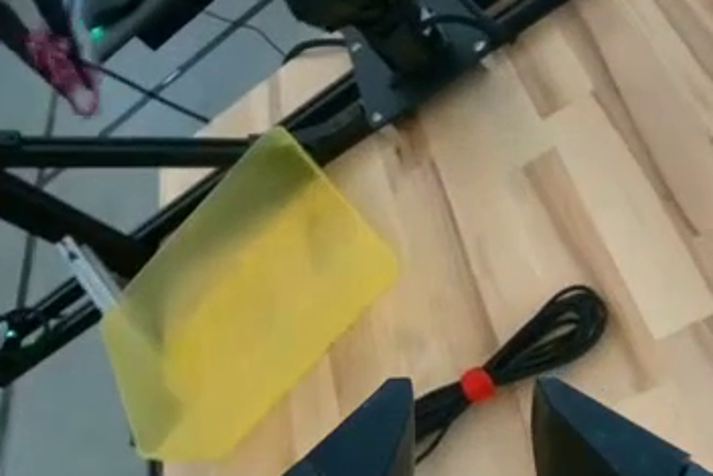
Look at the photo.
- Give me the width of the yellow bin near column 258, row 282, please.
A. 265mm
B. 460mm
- A
